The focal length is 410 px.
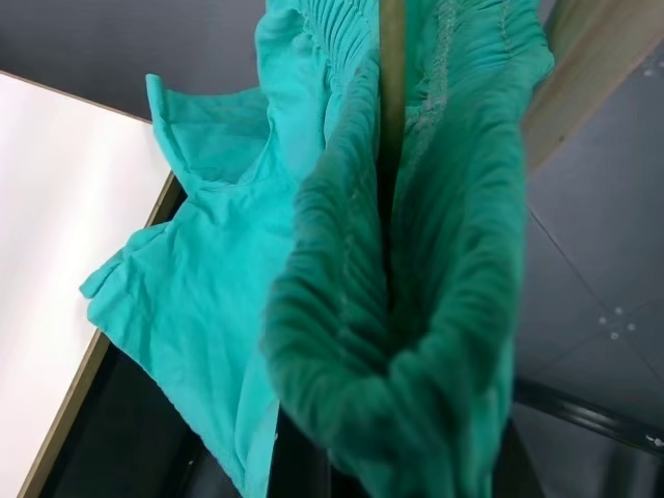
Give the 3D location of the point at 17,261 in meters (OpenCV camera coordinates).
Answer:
(-0.248, 0.010, 0.323)

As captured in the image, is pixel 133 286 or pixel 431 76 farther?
pixel 133 286

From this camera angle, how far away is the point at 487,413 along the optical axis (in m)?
0.06

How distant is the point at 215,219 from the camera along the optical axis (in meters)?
0.29

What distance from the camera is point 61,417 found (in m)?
0.29

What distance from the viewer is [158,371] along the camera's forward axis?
0.26 meters

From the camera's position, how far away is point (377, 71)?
0.09m

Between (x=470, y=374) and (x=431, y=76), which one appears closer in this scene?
(x=470, y=374)

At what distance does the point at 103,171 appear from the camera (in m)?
0.34

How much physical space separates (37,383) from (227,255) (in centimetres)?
16.8

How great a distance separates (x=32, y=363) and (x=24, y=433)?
0.155 feet

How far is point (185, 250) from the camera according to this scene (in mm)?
286

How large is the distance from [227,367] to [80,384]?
0.410 ft

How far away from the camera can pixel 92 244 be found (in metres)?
0.33

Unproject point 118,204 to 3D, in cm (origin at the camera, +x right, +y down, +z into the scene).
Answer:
(-17.0, -3.6, 33.1)

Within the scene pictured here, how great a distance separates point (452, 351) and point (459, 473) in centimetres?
1.8

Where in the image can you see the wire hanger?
[392,83]

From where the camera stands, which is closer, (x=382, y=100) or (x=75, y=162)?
(x=382, y=100)
